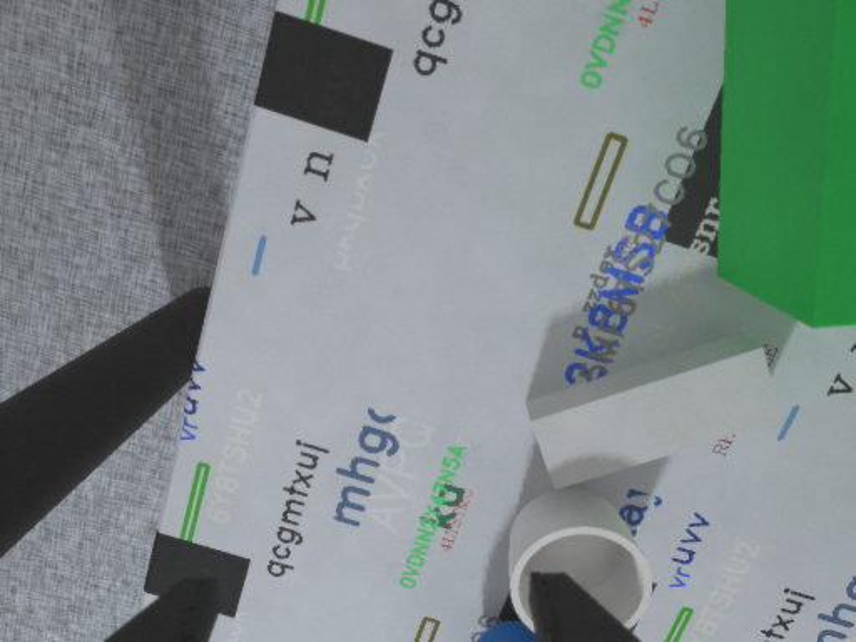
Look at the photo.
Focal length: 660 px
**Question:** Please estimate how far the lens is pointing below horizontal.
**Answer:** 74 deg

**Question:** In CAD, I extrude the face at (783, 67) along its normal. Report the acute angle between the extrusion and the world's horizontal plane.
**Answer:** 0 deg

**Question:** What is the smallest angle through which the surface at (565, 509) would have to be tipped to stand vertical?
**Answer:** 4 deg

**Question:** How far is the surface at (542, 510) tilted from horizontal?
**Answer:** 85 deg

